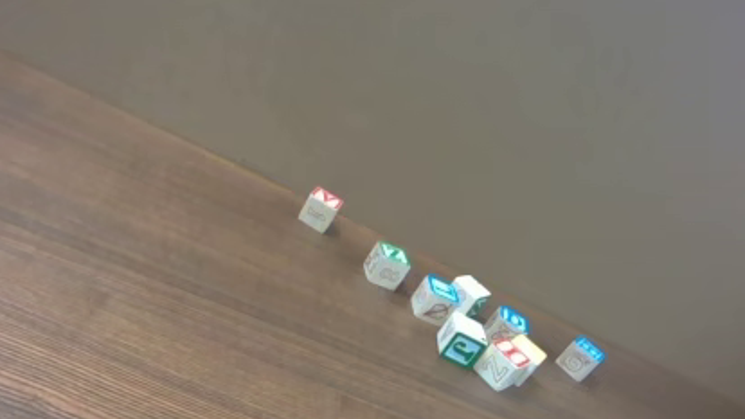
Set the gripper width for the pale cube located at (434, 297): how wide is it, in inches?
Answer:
I'd estimate 1.5 in.
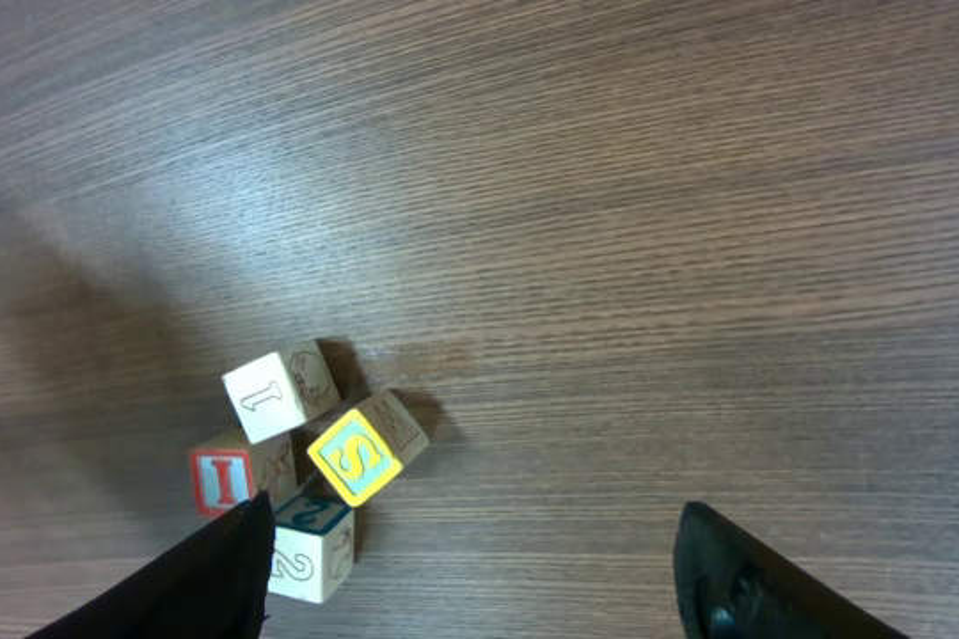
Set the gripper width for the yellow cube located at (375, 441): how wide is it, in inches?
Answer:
I'd estimate 1.6 in.
